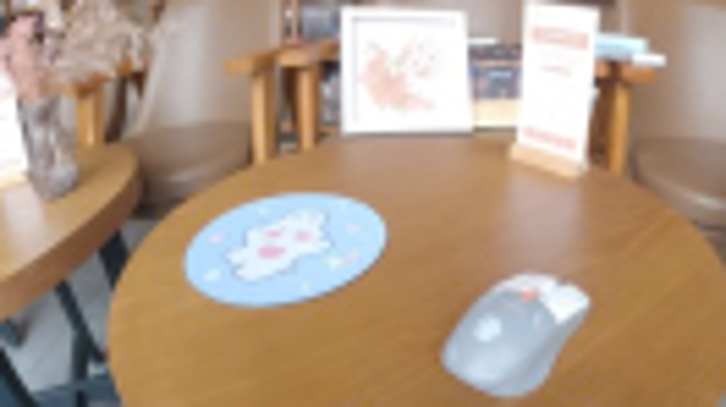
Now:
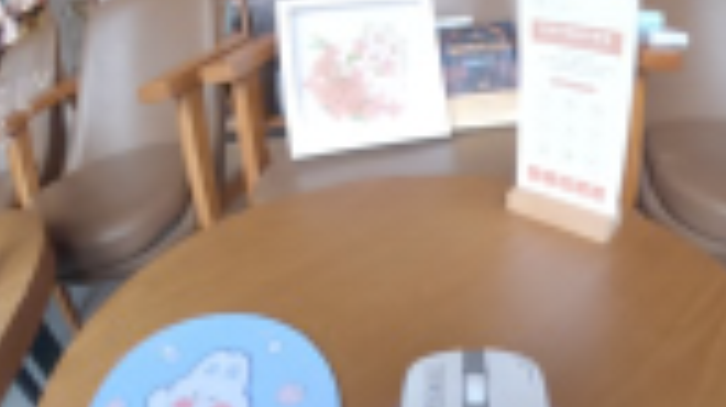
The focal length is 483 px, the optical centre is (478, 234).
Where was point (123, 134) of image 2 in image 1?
[189, 109]
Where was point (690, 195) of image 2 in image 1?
[661, 183]
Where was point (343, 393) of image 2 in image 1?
[389, 232]
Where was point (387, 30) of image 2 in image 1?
[428, 42]
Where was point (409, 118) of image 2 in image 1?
[440, 113]
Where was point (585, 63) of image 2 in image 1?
[565, 55]
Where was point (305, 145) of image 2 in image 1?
[356, 125]
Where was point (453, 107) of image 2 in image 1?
[477, 109]
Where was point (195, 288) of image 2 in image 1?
[282, 182]
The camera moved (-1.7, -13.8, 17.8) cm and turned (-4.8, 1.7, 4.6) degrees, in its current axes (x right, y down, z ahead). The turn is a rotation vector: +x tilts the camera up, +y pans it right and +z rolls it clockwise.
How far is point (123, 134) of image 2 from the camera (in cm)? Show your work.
Match in image 1: (189, 109)
Lens distortion: too large to triangulate
Depth by eye ≈ 92.3 cm
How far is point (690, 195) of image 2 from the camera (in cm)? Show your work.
Match in image 1: (661, 183)
Lens distortion: too large to triangulate
Depth by eye ≈ 70.4 cm
